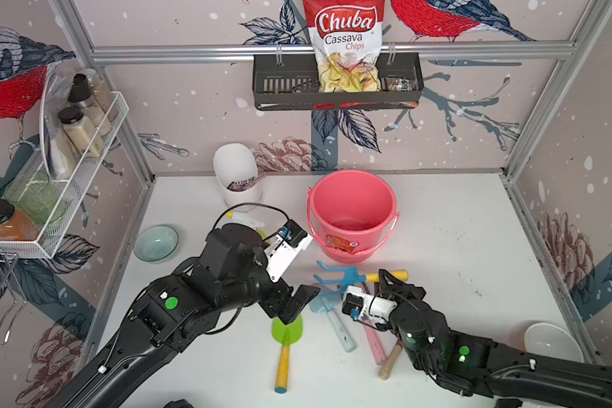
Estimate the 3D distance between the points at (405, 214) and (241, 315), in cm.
68.3
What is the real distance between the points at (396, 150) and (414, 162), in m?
0.079
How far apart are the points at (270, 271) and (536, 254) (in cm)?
83.1
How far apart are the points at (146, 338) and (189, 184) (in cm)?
83.8
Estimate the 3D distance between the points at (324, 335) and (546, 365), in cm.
48.5
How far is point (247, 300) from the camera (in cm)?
55.5
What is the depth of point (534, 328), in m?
0.851
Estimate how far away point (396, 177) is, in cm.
126.3
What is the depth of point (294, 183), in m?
1.247
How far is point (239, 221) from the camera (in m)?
0.901
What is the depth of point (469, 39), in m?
0.966
